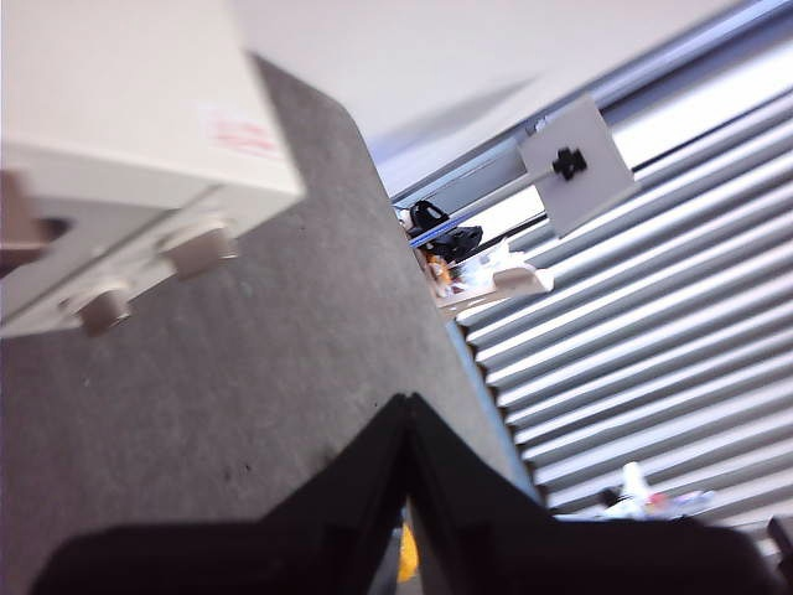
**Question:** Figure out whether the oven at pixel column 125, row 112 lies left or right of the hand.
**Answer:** Left.

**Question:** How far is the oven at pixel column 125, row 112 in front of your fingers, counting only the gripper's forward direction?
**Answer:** 9.5 cm.

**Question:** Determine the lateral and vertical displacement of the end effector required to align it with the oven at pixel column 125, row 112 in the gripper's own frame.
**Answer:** 9.5 cm to the left, 6.3 cm up.

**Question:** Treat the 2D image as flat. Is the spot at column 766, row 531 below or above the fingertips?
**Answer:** Below.

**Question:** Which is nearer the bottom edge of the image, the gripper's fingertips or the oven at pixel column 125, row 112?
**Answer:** The gripper's fingertips.

